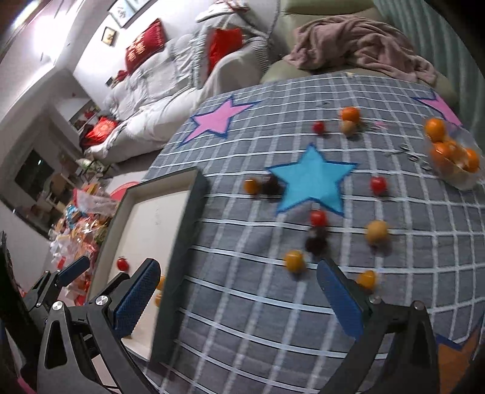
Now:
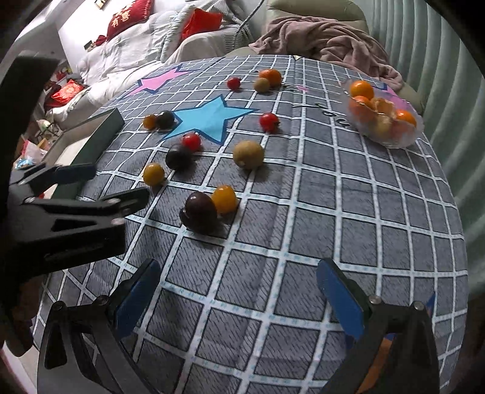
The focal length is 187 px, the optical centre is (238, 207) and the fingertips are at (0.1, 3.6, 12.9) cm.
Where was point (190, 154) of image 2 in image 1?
[324, 234]
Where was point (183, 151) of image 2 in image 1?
[322, 235]
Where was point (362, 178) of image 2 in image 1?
[448, 231]
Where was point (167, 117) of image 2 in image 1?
[272, 180]
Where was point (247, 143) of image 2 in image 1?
[379, 225]
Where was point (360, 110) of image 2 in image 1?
[441, 159]
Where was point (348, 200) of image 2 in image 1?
[441, 256]
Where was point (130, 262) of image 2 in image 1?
[294, 344]
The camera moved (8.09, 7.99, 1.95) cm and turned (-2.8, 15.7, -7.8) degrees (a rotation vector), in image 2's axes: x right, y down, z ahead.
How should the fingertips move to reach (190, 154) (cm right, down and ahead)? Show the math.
Same point in image 1: (324, 234)
Lens distortion: too large to triangulate
Depth by eye ≈ 17.0 cm
Right of the camera ≈ -4.5 cm
Down from the camera ≈ -5.1 cm
From the fingertips = (right, down, depth) - fingertips = (-4.5, -5.1, 17.0) - (0.1, 3.6, 12.9) = (-4.6, -8.7, 4.1) cm
Between the fingers? no
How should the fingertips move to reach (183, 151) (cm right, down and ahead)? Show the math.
Same point in image 1: (322, 235)
Lens distortion: too large to triangulate
Depth by eye ≈ 16.4 cm
Right of the camera ≈ -5.1 cm
Down from the camera ≈ -5.3 cm
From the fingertips = (right, down, depth) - fingertips = (-5.1, -5.3, 16.4) - (0.1, 3.6, 12.9) = (-5.2, -8.9, 3.5) cm
Between the fingers? no
